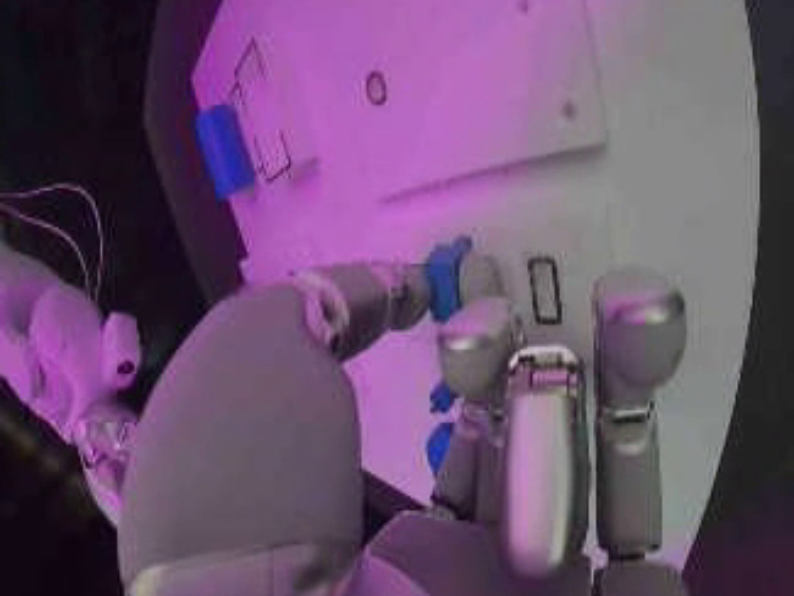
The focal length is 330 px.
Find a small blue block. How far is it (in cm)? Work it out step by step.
Location: (228, 164)
Endpoints: (210, 108), (237, 189)
Size in pixels = √((237 - 210)² + (189 - 108)²) = 85 px
True size ≈ 6.0 cm
Depth = focal length × true size / size in pixels = 330 × 6.0 / 85 = 23.3 cm
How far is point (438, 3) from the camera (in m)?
0.099
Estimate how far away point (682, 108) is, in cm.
7.1
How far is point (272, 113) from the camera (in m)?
0.170
